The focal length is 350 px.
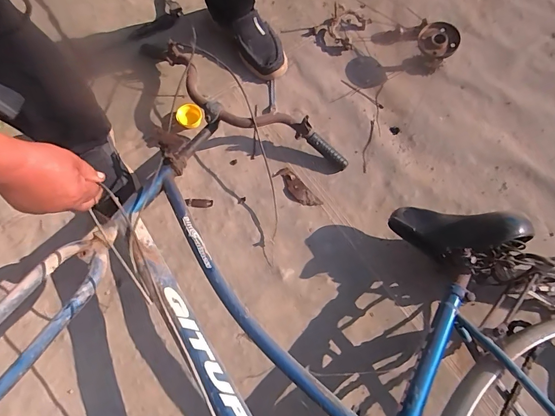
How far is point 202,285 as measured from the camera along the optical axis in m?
0.719

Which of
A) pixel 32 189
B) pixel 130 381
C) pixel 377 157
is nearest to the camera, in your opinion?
pixel 32 189

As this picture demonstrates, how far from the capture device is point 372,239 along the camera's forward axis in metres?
0.721

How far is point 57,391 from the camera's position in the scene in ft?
2.209

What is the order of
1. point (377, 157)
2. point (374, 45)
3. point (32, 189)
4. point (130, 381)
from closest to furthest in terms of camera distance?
point (32, 189), point (130, 381), point (377, 157), point (374, 45)

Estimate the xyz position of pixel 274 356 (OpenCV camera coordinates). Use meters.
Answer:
(-0.002, 0.222, 0.547)

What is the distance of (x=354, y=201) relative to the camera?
73.9 cm

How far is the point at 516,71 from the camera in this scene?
799mm

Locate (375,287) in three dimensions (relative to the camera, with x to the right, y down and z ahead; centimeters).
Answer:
(19.6, 15.5, 70.0)

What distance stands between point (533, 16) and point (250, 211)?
2.764 feet

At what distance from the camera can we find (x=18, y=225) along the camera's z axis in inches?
30.19

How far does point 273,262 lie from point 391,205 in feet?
0.890

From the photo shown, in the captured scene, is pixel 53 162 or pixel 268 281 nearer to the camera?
pixel 53 162

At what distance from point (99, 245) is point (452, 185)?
69.1 cm

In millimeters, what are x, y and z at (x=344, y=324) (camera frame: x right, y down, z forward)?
(131, 222, 688)

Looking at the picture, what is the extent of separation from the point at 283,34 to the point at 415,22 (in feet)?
1.074

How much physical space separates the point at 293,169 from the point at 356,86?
0.261 metres

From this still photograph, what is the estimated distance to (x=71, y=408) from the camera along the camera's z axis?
666mm

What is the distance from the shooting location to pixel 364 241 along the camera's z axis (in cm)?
72.2

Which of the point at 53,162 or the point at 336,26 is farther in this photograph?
the point at 336,26

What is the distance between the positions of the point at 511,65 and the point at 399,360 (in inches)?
28.61

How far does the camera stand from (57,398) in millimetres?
669
